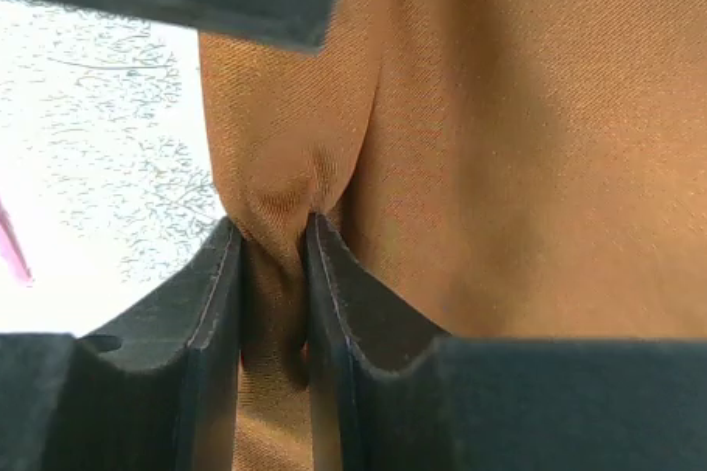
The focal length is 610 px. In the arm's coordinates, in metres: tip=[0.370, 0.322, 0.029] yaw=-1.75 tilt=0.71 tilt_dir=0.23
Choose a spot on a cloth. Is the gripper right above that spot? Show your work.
Cloth: pixel (532, 120)
Spot straight below the gripper: (290, 216)
Error right in the image ~ 0.056 m
Error up in the image ~ 0.028 m
Image right, in the arm's axes = (cos(yaw), sin(yaw)) = (cos(-1.75), sin(-1.75)) = (-0.178, -0.984)
Image up, in the arm's axes = (-sin(yaw), cos(yaw)) = (0.984, -0.178)
Move = error right * image right + error up * image up = 0.056 * (-0.178, -0.984) + 0.028 * (0.984, -0.178) = (0.018, -0.060) m
New position = tip + move = (0.370, 0.322) + (0.018, -0.060) = (0.388, 0.262) m
Length of the move = sqrt(0.018**2 + (-0.060)**2) = 0.063 m
Lined up (within 0.02 m)? 0.063 >= 0.02, so no
